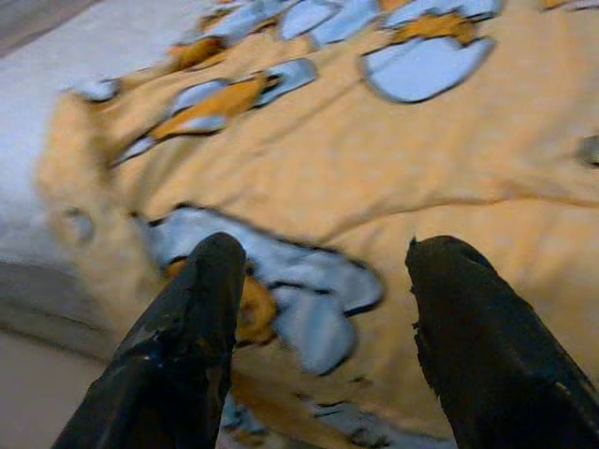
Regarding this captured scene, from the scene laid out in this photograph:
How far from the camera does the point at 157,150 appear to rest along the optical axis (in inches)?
16.20

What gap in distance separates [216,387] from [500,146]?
11.40 inches

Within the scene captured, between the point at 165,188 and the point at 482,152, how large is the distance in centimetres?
30.4

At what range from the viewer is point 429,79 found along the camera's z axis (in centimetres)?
37.3

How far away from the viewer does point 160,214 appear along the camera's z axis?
390 millimetres

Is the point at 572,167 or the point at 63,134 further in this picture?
the point at 63,134

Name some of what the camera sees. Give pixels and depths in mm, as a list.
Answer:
- cloth (375, 186): 306 mm

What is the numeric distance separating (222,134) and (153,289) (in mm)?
178

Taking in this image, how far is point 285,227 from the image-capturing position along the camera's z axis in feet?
1.066

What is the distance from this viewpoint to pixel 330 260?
0.990 feet

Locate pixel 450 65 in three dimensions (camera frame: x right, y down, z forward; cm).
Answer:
(15.4, -16.0, 38.1)

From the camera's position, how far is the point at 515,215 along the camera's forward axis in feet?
0.832

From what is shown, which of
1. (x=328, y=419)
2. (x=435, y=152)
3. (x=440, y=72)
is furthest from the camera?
(x=328, y=419)

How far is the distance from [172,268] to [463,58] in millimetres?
365

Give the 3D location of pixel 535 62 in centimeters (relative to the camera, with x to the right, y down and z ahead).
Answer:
(21.6, -14.6, 34.2)

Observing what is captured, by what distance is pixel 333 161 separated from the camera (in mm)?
338

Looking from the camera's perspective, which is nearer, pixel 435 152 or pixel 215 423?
pixel 215 423

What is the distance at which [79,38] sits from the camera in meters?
0.964
